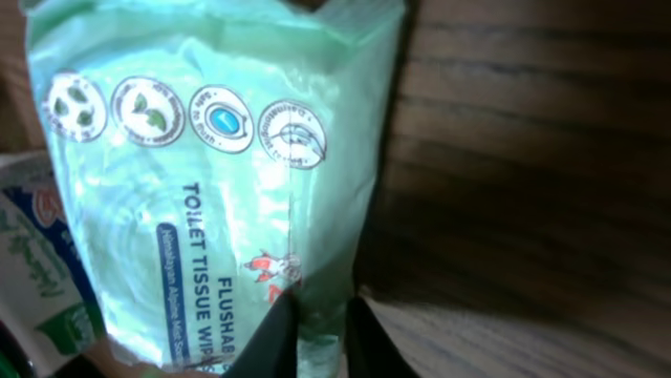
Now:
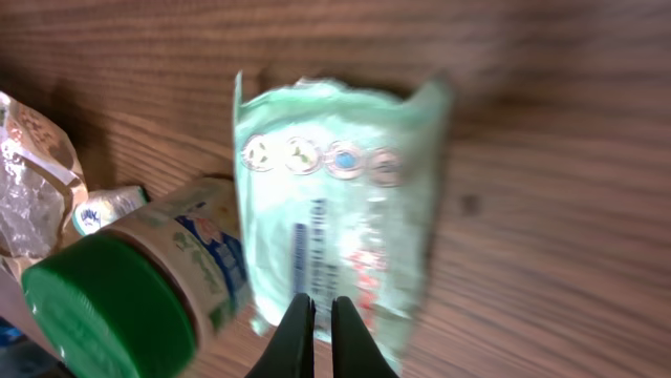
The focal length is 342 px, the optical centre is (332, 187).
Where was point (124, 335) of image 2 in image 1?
out of view
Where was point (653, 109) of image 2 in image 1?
out of view
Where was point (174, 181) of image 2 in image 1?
hidden
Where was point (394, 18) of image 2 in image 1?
out of view
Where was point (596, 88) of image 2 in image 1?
out of view
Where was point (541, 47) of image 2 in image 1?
out of view
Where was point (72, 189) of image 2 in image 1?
out of view
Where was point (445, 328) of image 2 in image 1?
hidden
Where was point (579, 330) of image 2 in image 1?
out of view
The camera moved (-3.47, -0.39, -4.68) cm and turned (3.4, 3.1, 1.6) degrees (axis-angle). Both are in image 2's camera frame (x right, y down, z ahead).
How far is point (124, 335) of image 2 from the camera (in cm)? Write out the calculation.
Same point in image 1: out of view, so can't triangulate
Depth by eye ≈ 10.5 cm
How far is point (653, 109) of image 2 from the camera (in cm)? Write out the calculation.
Same point in image 1: out of view, so can't triangulate
Depth by eye ≈ 9.1 cm
